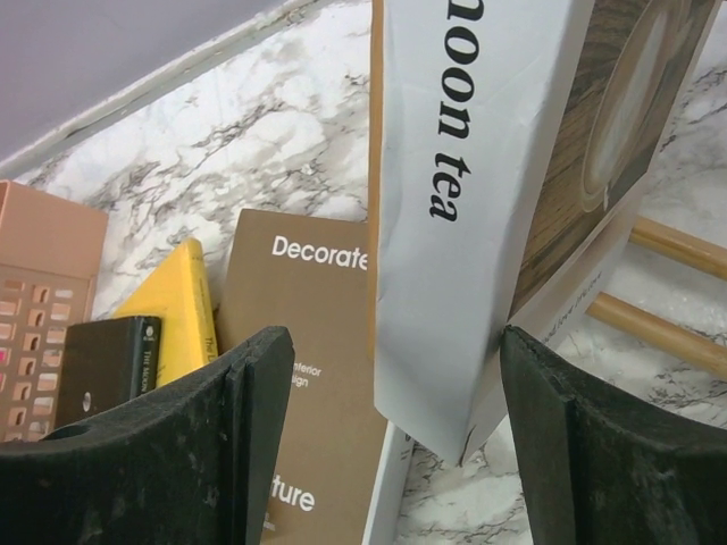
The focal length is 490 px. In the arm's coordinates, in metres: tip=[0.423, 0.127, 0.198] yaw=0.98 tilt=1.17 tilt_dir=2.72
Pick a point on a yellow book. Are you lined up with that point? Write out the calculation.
Yellow book: at (169, 298)
Spot straight below the gripper: (408, 342)
Offset right in the picture ~ -0.239 m
Offset up in the picture ~ 0.058 m
Picture right, in the arm's axes = (cos(yaw), sin(yaw)) = (cos(0.98), sin(0.98)) = (0.557, 0.830)
Picture up, in the arm's axes = (-sin(yaw), cos(yaw)) = (-0.830, 0.557)
Move = offset right * picture right + offset up * picture up = -0.239 * (0.557, 0.830) + 0.058 * (-0.830, 0.557) = (-0.181, -0.166) m
Goal = tip + move = (0.423, 0.127) + (-0.181, -0.166) = (0.242, -0.039) m
Distance to move = sqrt((-0.181)**2 + (-0.166)**2) = 0.246 m
Lined up (within 0.02 m)? 0.246 >= 0.02, so no
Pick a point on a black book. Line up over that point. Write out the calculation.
Black book: at (109, 358)
Spot straight below the gripper: (408, 342)
Offset right in the picture ~ -0.295 m
Offset up in the picture ~ 0.016 m (measured parallel to the ground, though from here the point appears below the landing spot)
Picture right, in the arm's axes = (cos(yaw), sin(yaw)) = (cos(0.98), sin(0.98)) = (0.557, 0.830)
Picture up, in the arm's axes = (-sin(yaw), cos(yaw)) = (-0.830, 0.557)
Move = offset right * picture right + offset up * picture up = -0.295 * (0.557, 0.830) + 0.016 * (-0.830, 0.557) = (-0.178, -0.236) m
Goal = tip + move = (0.423, 0.127) + (-0.178, -0.236) = (0.245, -0.109) m
Distance to move = sqrt((-0.178)**2 + (-0.236)**2) = 0.296 m
Lined up before moving (within 0.02 m)? 0.296 >= 0.02, so no
